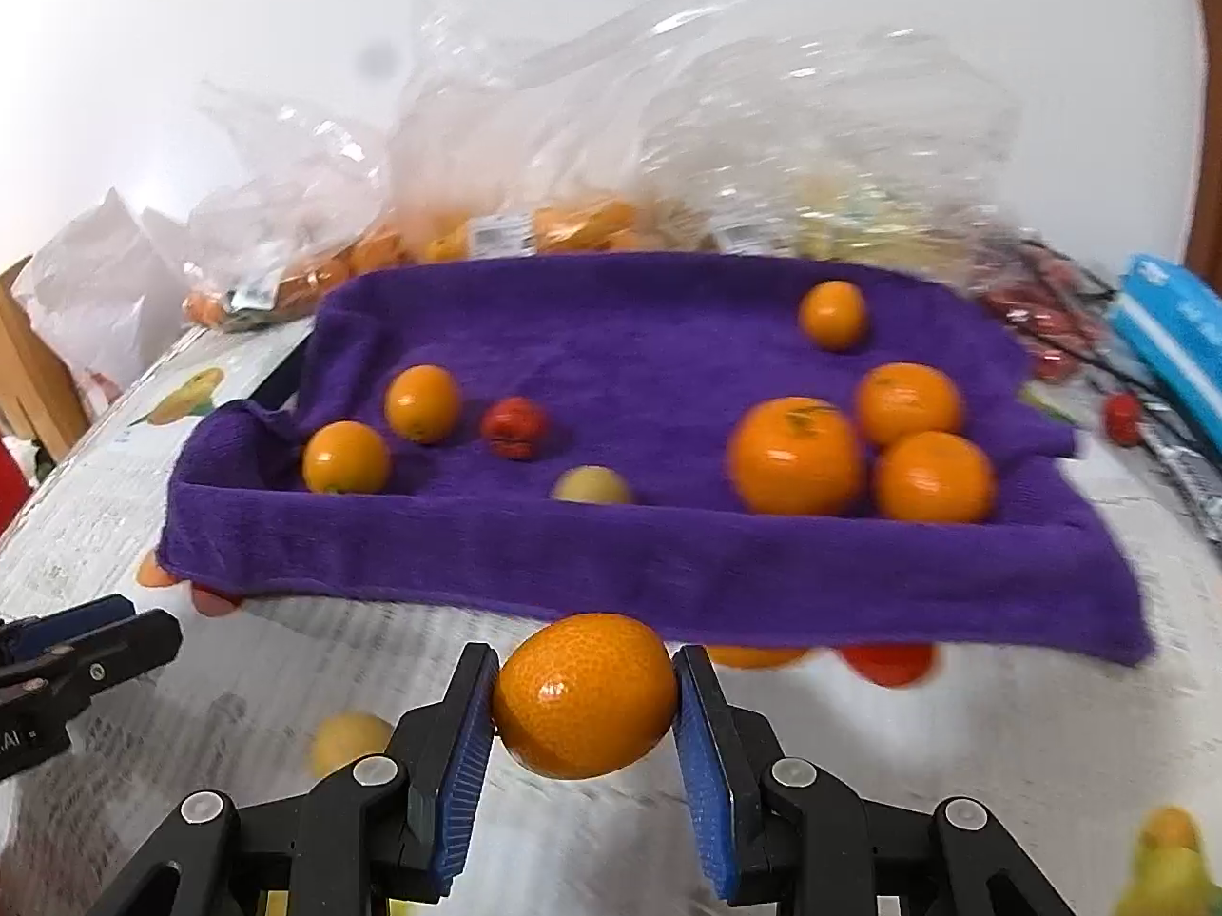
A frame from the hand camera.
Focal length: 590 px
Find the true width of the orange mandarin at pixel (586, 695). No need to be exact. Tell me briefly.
Probably around 4 cm.
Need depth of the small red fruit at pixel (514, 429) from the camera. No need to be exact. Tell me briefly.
Approximately 22 cm.
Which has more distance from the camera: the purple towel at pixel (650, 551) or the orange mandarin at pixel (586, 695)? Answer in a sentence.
The purple towel is deeper.
